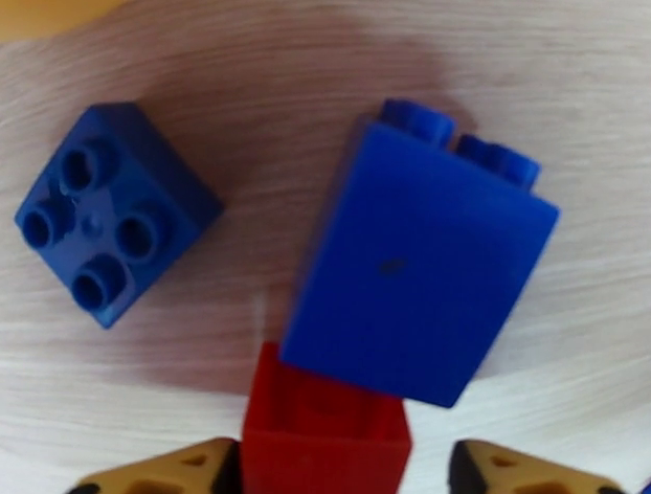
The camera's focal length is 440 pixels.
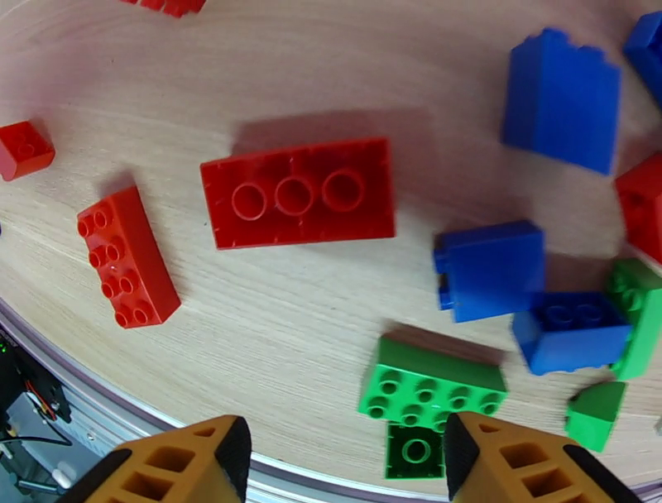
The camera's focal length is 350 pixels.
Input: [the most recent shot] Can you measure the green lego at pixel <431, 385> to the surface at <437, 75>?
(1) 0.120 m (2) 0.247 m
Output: (1) 0.120 m
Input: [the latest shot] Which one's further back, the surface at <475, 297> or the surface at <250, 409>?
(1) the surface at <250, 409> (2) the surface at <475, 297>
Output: (1) the surface at <250, 409>
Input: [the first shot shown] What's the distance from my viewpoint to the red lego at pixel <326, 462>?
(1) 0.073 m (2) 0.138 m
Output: (1) 0.073 m
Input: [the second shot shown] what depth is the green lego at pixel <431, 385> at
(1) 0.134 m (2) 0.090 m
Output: (1) 0.134 m
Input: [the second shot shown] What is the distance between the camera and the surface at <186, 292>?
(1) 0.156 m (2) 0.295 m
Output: (1) 0.156 m
